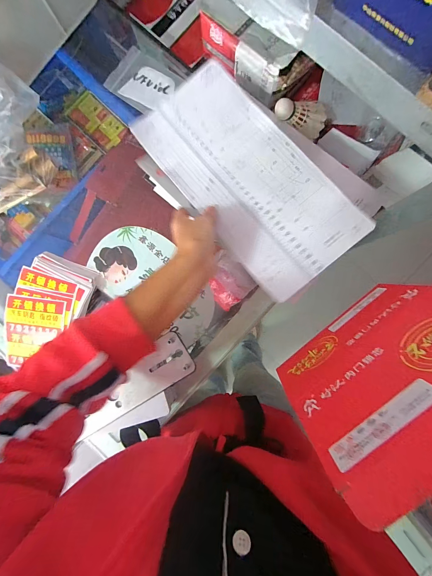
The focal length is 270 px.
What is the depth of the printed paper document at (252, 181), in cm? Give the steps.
Edge pixels: (182, 82), (333, 262)
Real size ≈ 32.0 cm
Apparent size = sqrt((333 - 182)^2 + (262 - 82)^2) = 235 px
Depth = focal length * real size / apparent size = 270 * 32.0 / 235 = 36.8 cm
